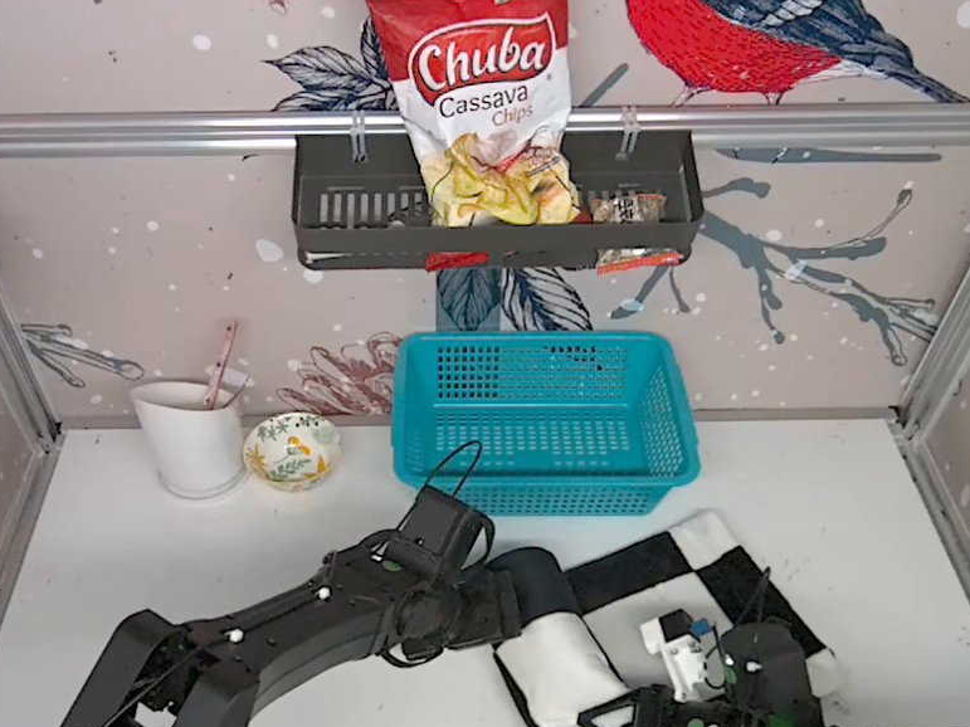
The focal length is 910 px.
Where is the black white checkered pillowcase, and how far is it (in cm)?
(576, 648), 93.1 cm
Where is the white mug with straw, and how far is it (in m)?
(191, 425), 1.062 m
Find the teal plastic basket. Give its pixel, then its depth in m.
(525, 424), 1.232 m
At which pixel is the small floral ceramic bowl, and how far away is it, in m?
(293, 453), 1.194 m
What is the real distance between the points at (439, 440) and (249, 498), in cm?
25.9
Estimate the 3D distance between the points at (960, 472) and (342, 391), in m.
0.84
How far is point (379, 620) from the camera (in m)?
0.67
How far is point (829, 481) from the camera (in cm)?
118.2
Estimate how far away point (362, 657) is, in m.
0.68
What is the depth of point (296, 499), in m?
1.13
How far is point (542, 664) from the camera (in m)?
0.93
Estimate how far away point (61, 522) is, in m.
1.14
